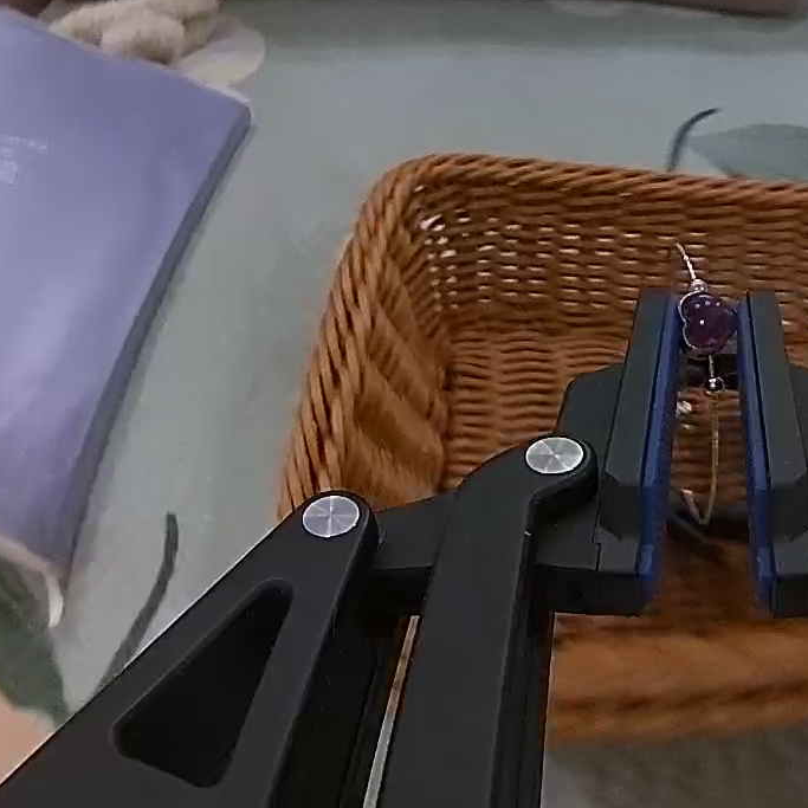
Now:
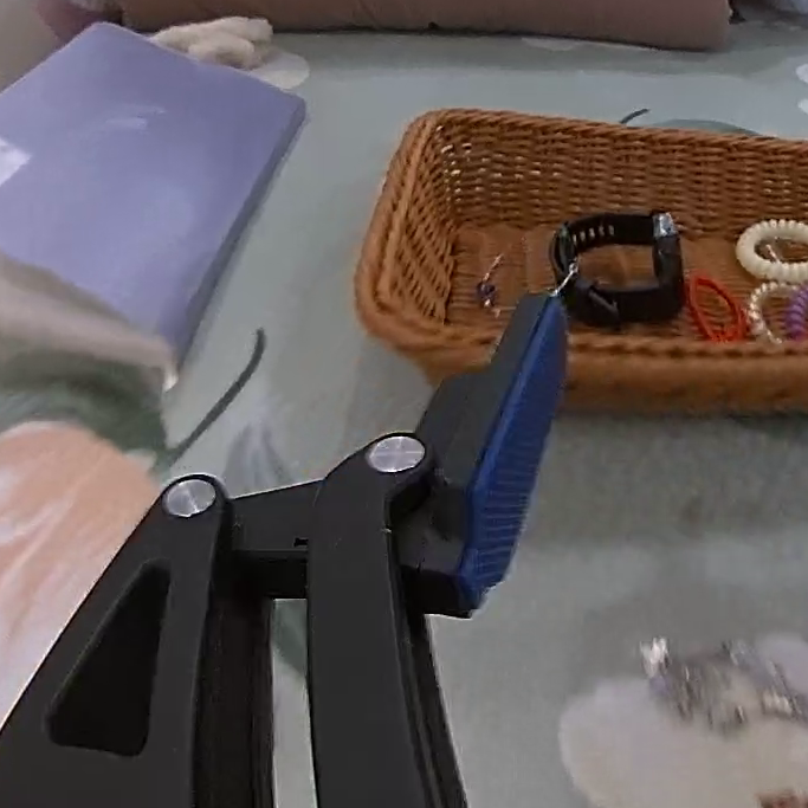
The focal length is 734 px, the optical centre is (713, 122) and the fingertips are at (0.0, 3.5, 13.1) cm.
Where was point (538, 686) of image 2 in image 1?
out of view
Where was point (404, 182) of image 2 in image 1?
[364, 282]
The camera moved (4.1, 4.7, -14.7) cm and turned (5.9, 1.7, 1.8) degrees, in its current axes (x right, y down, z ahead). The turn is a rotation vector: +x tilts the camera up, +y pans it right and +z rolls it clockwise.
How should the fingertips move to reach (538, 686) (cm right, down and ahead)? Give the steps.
Same point in image 1: out of view, so can't triangulate
Estimated depth ≈ 18.2 cm
Right of the camera ≈ -5.7 cm
Down from the camera ≈ 18.4 cm
Offset = (right, down, depth) - fingertips = (-5.7, 18.4, 18.2) - (0.0, 3.5, 13.1) = (-5.7, 14.9, 5.1) cm
Between the fingers? no
